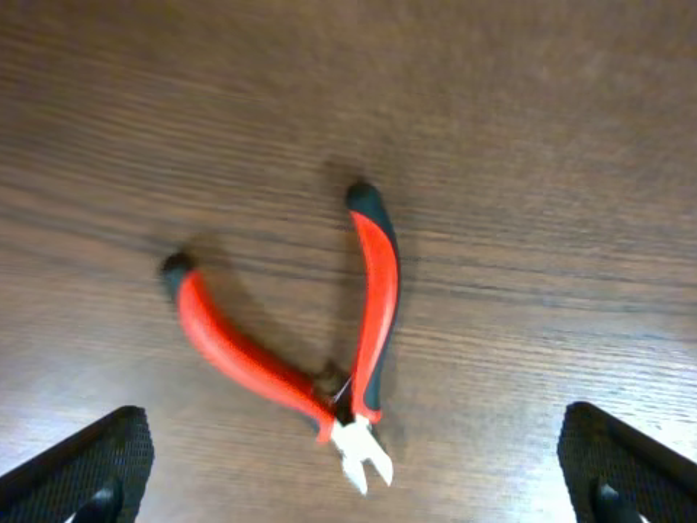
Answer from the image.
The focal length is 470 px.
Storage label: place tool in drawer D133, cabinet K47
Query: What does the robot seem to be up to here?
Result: It seems to be positioned over the hand tool, perhaps to pick it up, though it isn't holding it yet.
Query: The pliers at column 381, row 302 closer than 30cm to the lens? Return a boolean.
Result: true
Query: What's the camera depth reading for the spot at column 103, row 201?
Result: 16.3cm
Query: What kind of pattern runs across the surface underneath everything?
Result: It has a streaky wood grain with darker and lighter brown lines running across it.
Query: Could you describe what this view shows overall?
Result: A small hand tool with red and black handles and short silver jaws lies open on a brown wooden surface. Two dark, ridged gripper fingers poke in from the lower left and lower right corners. Bright light reflects off the surface at the lower right.
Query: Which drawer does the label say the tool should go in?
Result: The label says it should go in drawer D133.
